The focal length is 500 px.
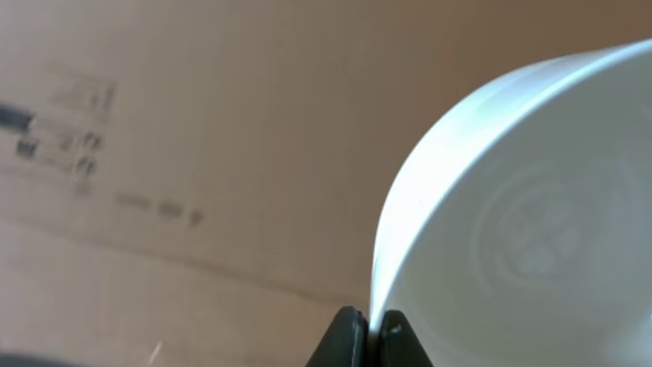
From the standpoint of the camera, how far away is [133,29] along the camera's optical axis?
1.378ft

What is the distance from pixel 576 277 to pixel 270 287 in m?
0.391

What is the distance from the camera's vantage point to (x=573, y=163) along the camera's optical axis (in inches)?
5.16

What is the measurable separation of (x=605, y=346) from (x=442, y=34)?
0.331m

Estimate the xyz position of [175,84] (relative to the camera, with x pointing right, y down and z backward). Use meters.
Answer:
(-0.128, -0.086, -0.436)

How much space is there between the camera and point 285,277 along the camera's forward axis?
0.503m

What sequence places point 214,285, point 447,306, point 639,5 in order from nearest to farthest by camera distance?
point 447,306 → point 639,5 → point 214,285

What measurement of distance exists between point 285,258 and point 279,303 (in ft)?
0.171

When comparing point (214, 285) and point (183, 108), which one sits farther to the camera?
point (214, 285)

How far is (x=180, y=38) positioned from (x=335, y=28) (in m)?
0.131

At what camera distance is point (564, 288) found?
14.5 centimetres

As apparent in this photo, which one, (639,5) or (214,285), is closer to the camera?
(639,5)

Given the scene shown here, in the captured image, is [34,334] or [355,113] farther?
[34,334]

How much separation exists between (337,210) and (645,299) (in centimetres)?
34.7

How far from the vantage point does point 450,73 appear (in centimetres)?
43.3

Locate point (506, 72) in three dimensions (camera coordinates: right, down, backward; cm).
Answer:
(16.4, -10.1, -43.2)

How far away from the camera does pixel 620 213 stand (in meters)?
0.137

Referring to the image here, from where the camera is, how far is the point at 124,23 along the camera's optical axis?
0.418 m

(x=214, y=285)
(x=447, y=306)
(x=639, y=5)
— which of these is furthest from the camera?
(x=214, y=285)

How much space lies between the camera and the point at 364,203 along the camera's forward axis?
475 mm

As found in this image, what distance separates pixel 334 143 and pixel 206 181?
122 millimetres

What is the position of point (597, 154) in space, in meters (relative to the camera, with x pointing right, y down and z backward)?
(0.075, -0.008, -0.129)

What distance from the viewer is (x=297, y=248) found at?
0.492 metres
